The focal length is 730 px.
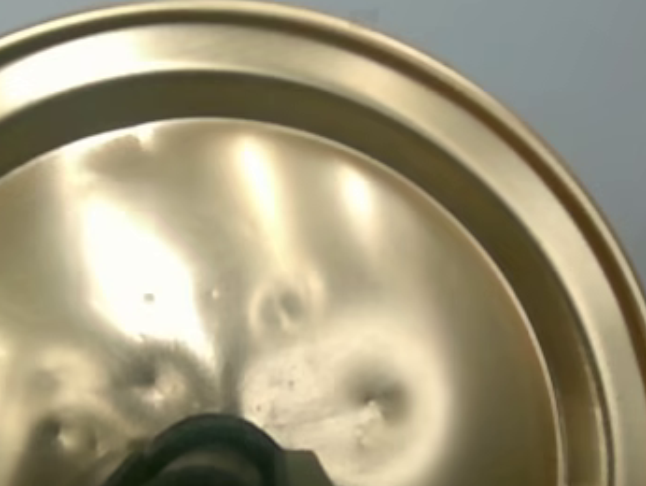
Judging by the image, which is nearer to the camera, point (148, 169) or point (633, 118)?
point (148, 169)

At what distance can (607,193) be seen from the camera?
42.0 cm

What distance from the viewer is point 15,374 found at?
0.431 feet

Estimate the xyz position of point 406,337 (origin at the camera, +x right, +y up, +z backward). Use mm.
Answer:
(16, -18, -138)

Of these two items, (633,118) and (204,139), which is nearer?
(204,139)

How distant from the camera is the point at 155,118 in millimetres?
138

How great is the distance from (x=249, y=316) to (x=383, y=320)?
0.03 metres

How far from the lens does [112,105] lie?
0.14m

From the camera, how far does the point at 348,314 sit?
138 millimetres

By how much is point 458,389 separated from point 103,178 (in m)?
0.08

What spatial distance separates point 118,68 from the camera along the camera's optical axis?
132 mm

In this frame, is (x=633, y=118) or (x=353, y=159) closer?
(x=353, y=159)

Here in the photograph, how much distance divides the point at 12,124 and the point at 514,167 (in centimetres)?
9.2

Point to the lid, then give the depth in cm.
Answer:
(236, 285), 13.6 cm

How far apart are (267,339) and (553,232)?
0.183 ft

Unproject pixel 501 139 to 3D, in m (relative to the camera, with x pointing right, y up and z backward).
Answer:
(0.032, 0.018, -0.134)

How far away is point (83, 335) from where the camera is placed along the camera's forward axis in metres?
0.13

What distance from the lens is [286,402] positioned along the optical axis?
0.13 meters
